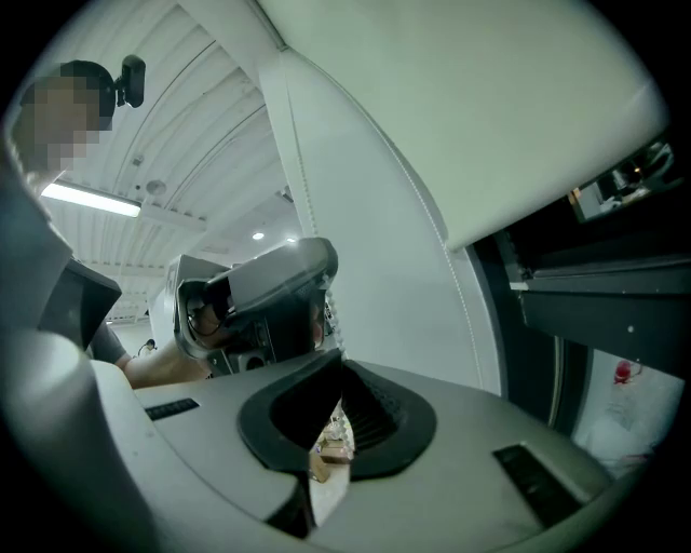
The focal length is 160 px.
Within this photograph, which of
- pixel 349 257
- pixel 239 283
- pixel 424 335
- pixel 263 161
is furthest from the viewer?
pixel 263 161

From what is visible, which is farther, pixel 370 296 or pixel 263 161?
pixel 263 161

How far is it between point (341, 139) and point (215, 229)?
238.1 cm

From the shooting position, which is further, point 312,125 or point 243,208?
point 243,208

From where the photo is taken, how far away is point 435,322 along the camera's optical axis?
21.1 cm

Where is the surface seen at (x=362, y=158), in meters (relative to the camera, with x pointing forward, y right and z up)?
(0.264, 0.036, 0.217)

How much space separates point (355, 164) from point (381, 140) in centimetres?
7.2

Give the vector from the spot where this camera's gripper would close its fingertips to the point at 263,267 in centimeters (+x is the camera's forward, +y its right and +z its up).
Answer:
(0.7, -5.1, 5.9)

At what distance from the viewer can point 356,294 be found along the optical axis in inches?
10.05

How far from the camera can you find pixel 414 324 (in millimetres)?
221

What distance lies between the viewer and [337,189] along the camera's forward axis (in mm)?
275

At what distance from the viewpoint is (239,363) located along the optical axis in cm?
12.7

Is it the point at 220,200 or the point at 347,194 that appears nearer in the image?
the point at 347,194

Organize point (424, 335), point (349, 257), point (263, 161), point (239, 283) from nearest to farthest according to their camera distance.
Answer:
point (239, 283)
point (424, 335)
point (349, 257)
point (263, 161)

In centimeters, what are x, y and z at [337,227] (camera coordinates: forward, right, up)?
(27.0, -0.9, 8.1)

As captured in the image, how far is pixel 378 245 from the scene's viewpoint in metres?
0.249

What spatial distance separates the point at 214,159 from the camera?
3.765ft

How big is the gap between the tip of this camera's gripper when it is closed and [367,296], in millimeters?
152

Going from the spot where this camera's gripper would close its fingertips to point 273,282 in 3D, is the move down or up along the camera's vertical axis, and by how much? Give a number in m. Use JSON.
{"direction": "up", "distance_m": 0.048}

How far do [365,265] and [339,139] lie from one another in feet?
0.875

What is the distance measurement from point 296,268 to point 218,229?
2.526 metres

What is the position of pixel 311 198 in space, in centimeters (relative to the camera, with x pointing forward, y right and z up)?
(28.6, -5.8, 14.4)

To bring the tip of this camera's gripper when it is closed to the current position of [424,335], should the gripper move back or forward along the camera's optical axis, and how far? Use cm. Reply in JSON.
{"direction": "forward", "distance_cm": 10.7}

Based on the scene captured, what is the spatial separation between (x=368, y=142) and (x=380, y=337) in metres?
0.353

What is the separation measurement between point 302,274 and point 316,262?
1.3 centimetres

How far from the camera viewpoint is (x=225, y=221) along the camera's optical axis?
1.813m

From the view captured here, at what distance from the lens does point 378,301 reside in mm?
244
